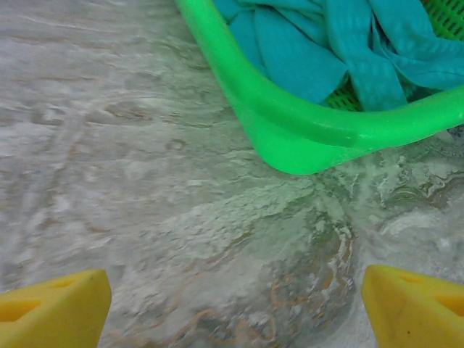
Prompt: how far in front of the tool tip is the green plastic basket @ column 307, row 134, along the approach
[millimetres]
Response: 40 mm.

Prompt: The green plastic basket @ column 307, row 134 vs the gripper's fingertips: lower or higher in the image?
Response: Higher.

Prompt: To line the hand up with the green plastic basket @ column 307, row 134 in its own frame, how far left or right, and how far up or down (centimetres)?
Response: 2.9 cm right, then 3.8 cm up.

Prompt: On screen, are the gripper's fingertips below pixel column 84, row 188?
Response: Yes.

